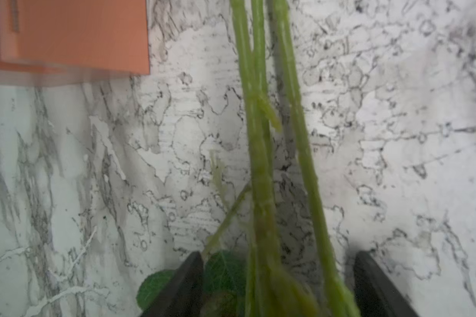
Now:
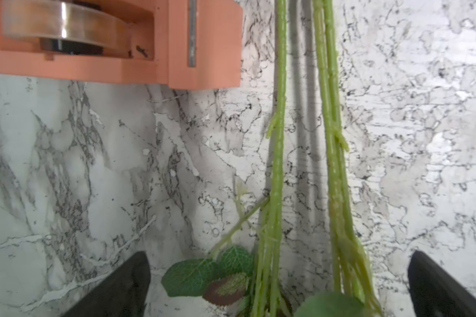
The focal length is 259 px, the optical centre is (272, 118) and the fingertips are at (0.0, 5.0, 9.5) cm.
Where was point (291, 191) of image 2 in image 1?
[208, 192]
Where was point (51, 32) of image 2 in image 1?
out of view
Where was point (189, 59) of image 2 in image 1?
[11, 25]
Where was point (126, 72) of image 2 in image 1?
out of view
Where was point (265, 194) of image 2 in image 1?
[183, 197]
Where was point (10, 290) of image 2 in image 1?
[8, 303]
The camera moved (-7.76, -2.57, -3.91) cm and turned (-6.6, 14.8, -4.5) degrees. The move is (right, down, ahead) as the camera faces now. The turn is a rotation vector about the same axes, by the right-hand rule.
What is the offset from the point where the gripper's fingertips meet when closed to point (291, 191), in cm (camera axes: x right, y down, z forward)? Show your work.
Same point in image 1: (208, 192)
Lens distortion: small
With the camera's turn undone = (208, 192) rotated by (6.6, -14.8, 4.5) degrees = (128, 158)
Parallax in x = 128 - 291 = -163 px
Pixels from centre = 128 - 272 = -144 px
Depth = (focal length * move right - pixels from centre * move ahead) / parallax = (259 * (-7.76) - (-144) * (-3.91)) / (-163) = (-2009.84 - 563.04) / (-163) = -2572.88 / (-163) = 15.8 cm
Right of the camera: about 1.2 cm
Down from the camera: about 4.2 cm
Offset = (right, down, depth) - fingertips = (1.2, 4.2, 15.8) - (0.0, 5.0, 9.5) = (1.2, -0.8, 6.3) cm
Would the fingertips close on that exact spot? no
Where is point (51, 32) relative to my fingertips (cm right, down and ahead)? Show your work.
Same point in image 1: out of view, so can't triangulate
Estimated depth: about 10.5 cm
Right of the camera: about -9.0 cm
Down from the camera: about -3.3 cm
Offset = (right, down, depth) - fingertips = (-9.0, -3.3, 10.5) - (0.0, 5.0, 9.5) = (-9.0, -8.3, 1.0) cm
Would the fingertips close on that exact spot? no
